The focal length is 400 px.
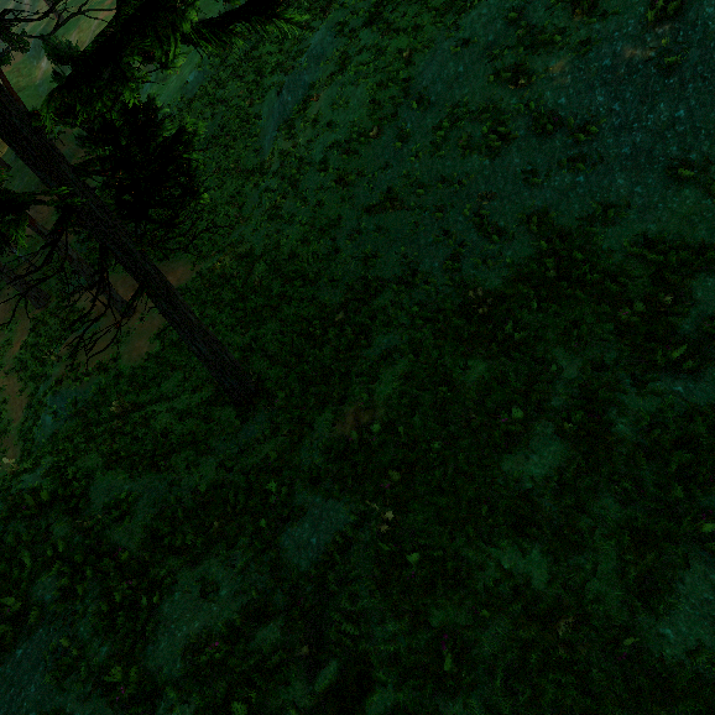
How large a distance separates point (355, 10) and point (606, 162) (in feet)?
53.3

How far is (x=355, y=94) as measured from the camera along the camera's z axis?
1668cm

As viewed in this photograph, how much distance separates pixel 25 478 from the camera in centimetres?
1183

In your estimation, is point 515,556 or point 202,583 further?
point 202,583

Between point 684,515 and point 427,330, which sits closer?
point 684,515

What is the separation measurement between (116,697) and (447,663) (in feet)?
17.4

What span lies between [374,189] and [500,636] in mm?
13611

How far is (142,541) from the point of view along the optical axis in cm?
892

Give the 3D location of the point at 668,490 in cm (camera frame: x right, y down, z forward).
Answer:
(497, 213, 640)

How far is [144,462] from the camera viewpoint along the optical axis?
11.2 meters

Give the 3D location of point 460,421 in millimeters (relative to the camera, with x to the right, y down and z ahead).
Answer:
(2180, 1361, 8427)

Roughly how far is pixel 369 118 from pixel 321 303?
772cm

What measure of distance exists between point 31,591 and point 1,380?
76.6 feet

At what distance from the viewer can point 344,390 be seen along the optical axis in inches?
440

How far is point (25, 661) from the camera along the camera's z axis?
7.08m

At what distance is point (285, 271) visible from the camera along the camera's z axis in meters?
16.2

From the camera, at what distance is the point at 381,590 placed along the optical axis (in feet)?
22.0

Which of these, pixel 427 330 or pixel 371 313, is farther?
pixel 371 313

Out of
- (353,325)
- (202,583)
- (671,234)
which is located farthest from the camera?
(353,325)

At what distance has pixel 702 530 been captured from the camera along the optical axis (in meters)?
5.77

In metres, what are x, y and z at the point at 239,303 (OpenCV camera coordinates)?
(-4.97, -2.24, 16.51)

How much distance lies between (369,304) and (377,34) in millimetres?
12438

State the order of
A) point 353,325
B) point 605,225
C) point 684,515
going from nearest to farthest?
point 684,515 → point 605,225 → point 353,325
